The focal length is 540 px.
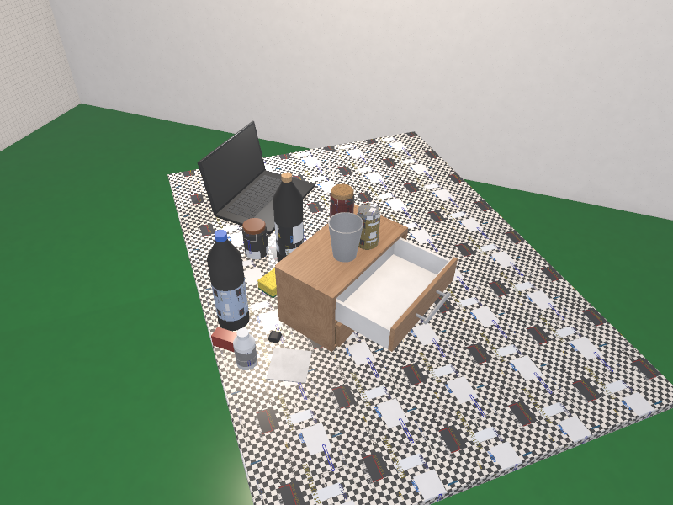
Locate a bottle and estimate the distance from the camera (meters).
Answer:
(288, 217), 1.568 meters

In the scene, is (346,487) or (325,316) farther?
(325,316)

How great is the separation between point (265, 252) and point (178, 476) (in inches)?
42.16

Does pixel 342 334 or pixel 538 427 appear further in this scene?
pixel 342 334

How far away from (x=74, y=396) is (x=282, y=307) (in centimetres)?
148.1

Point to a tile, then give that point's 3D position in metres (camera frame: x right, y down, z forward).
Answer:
[289,365], at (-0.122, 0.295, 1.396)

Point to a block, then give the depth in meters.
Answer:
(224, 338), 1.413 meters

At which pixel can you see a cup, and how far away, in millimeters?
(345,241), 1348 millimeters

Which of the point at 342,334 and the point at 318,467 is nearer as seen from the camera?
the point at 318,467

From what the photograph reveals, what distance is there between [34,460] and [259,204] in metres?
1.415

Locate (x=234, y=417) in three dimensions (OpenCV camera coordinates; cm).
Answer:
(-24.5, 39.4, 128.2)

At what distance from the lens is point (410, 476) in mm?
1176

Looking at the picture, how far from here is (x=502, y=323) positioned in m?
1.525

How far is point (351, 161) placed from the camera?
86.18 inches

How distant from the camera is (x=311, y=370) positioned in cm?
138.9

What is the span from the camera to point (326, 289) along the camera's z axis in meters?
1.328

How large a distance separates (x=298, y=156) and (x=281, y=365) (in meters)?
1.071

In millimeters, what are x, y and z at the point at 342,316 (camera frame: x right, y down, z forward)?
(16, 163, 1353)

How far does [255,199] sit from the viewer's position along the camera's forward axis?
1.946 m

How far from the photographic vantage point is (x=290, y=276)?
1.366 m

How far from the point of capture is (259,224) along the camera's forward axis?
1.665 m
